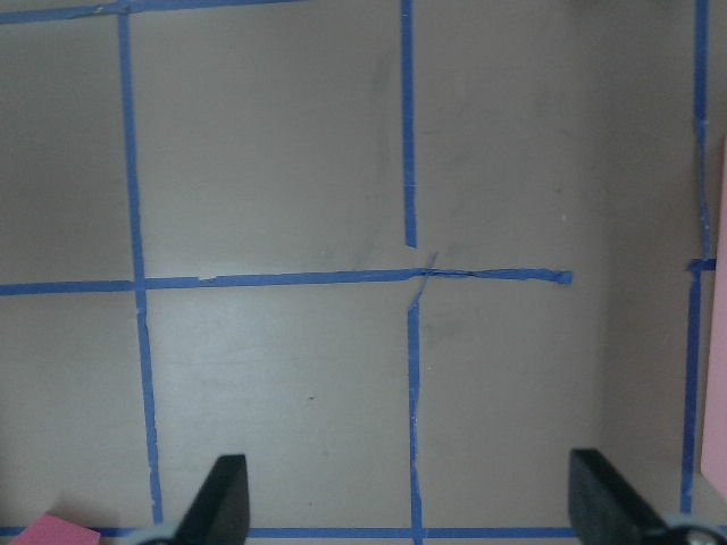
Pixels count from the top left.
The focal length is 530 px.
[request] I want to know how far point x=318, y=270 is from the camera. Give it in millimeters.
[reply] approx. 462 mm
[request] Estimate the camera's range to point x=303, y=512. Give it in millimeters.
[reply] approx. 488 mm
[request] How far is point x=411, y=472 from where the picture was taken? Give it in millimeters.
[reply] approx. 478 mm
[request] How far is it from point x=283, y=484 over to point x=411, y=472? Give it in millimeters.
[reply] approx. 119 mm
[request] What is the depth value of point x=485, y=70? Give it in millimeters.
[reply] approx. 435 mm
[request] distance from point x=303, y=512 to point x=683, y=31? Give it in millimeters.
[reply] approx. 526 mm
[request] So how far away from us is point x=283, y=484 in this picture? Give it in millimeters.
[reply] approx. 486 mm
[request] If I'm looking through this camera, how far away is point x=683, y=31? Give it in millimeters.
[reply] approx. 422 mm
